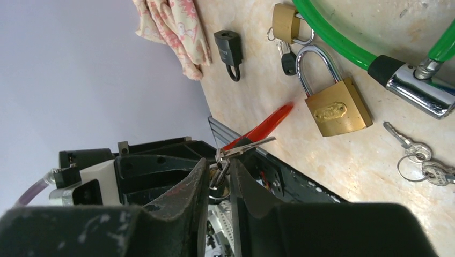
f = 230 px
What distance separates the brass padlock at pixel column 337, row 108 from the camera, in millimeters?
~229 millimeters
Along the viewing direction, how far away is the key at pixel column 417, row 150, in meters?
~0.189 meters
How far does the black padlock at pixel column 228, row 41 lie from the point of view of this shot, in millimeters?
~364 millimeters
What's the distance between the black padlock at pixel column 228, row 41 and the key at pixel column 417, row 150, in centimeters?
~28.1 centimeters
